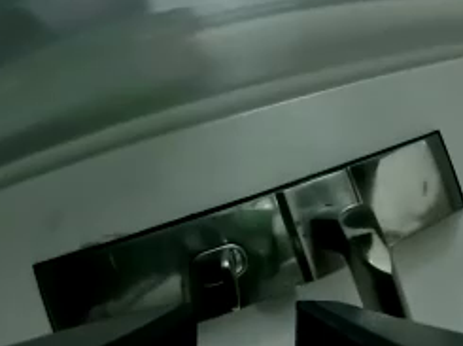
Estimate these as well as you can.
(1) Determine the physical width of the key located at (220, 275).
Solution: 3.1 cm
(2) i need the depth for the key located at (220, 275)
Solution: Roughly 17.0 cm.
